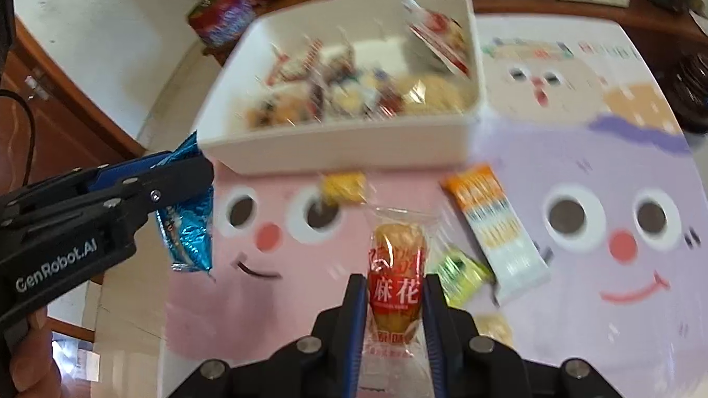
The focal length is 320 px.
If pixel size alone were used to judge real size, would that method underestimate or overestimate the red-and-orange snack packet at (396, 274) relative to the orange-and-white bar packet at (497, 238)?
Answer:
overestimate
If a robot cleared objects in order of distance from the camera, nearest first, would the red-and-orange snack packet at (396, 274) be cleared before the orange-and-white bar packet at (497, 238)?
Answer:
yes
